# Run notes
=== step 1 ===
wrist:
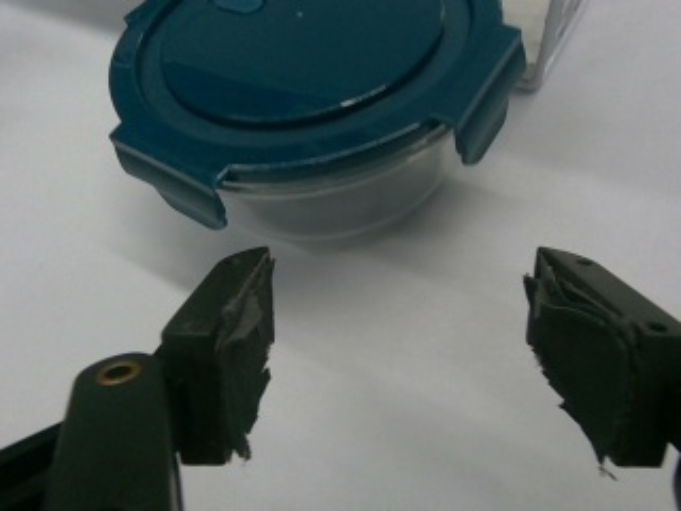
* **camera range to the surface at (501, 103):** 6 inches.
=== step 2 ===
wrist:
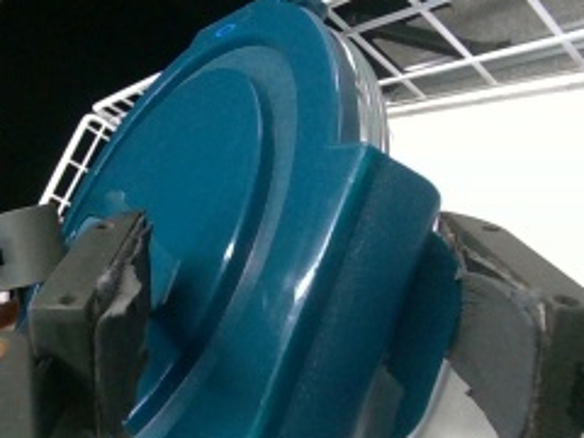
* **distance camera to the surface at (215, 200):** 5 inches.
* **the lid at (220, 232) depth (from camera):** 4 inches.
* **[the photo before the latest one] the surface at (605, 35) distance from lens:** 10 inches.
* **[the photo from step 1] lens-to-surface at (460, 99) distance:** 6 inches.
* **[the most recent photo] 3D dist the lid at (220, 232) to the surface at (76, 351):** 2 inches.
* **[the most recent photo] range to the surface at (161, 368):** 4 inches.
